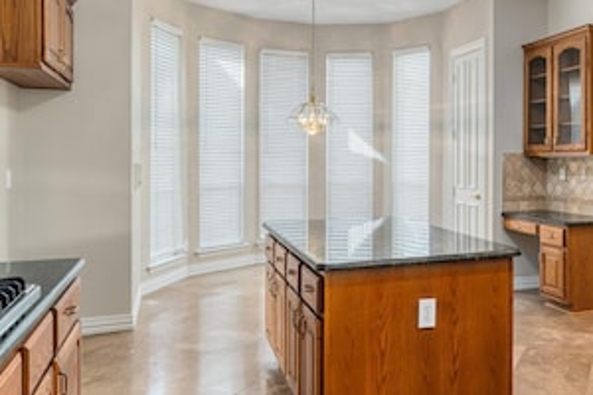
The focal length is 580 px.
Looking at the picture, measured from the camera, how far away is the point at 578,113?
4644mm

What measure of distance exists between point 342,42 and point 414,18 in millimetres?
969

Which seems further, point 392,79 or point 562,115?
point 392,79

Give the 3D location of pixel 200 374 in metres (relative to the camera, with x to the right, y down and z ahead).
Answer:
(-0.53, 1.06, 3.88)

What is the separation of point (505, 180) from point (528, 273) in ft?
3.15

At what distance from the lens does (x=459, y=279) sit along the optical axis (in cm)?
261

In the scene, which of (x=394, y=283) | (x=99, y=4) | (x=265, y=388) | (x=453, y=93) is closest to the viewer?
(x=394, y=283)

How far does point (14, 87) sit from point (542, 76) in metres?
4.25

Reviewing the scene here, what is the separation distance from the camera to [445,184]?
20.8 ft

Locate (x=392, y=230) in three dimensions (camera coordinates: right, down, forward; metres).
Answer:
(0.60, 0.20, 3.51)

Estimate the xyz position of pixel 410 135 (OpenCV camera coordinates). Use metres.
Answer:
(1.40, -0.76, 6.91)

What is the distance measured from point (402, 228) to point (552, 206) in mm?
2652

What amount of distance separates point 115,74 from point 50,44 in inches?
32.7

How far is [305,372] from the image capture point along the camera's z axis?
2812 mm

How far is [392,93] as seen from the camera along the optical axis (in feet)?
23.1

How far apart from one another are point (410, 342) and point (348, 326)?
0.97 ft

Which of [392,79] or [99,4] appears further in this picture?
[392,79]

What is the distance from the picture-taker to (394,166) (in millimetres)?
7133

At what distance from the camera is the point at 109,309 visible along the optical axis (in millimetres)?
4777

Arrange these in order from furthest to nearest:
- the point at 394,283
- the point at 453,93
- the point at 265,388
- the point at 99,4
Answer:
1. the point at 453,93
2. the point at 99,4
3. the point at 265,388
4. the point at 394,283

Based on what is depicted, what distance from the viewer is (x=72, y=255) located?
15.2ft

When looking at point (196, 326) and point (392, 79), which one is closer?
point (196, 326)

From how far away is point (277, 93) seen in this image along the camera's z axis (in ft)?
23.6
